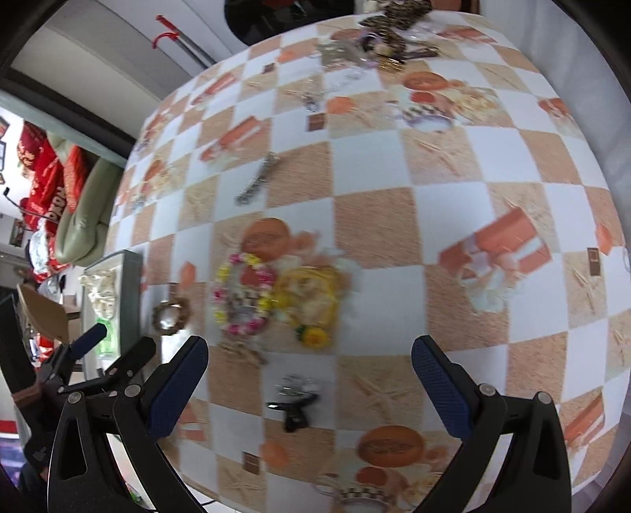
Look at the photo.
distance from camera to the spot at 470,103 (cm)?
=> 16.2 cm.
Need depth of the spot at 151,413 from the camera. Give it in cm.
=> 5.4 cm.
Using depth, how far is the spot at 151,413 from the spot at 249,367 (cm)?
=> 14.8 cm.
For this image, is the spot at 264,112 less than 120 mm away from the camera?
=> No.
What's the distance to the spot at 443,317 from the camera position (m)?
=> 0.150 m.
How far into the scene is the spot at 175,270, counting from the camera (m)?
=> 0.255 m.
